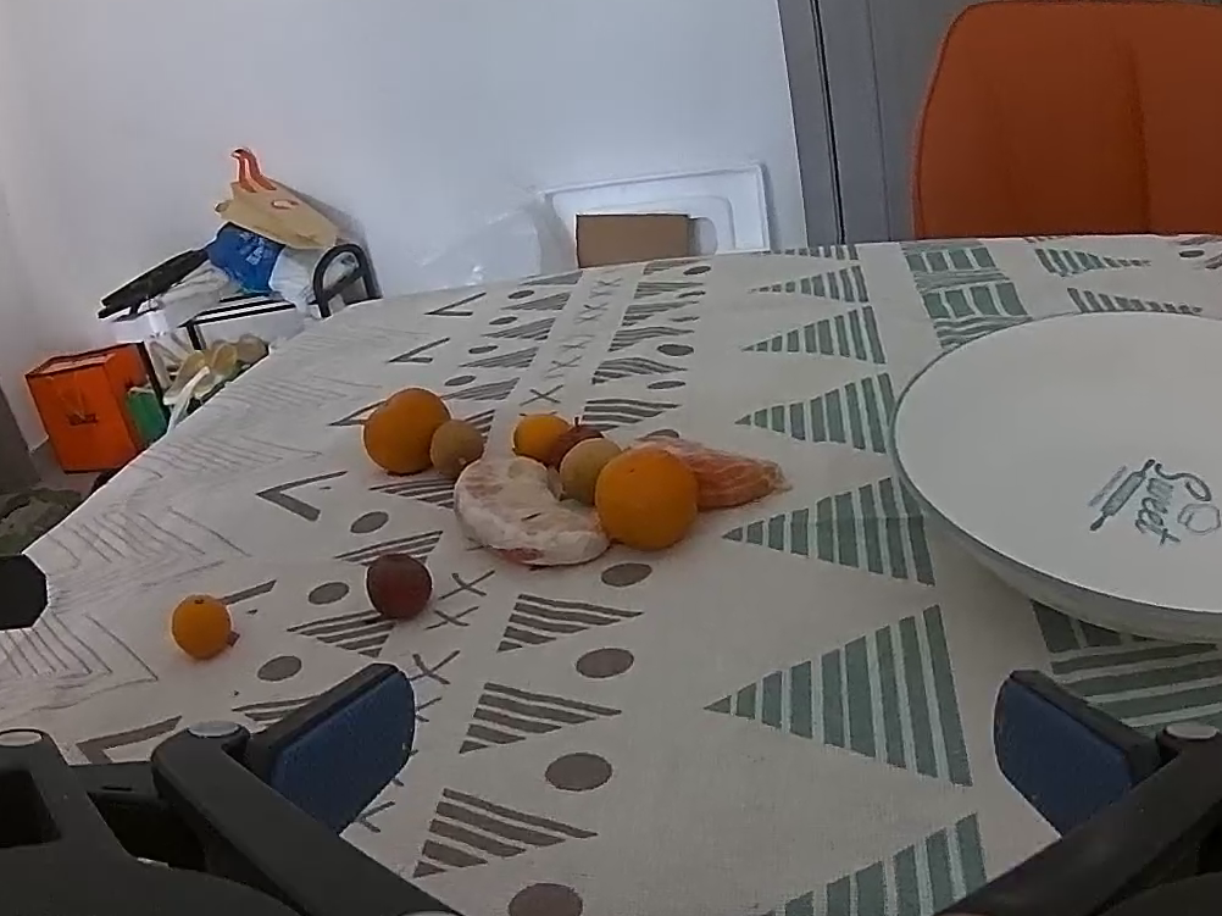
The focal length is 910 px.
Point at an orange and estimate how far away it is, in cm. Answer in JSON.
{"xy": [649, 490], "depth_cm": 32.9}
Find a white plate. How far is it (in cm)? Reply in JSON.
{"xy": [1157, 473], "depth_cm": 32.0}
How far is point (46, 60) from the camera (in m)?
1.80
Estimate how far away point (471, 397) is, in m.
0.48
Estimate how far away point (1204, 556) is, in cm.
27.4
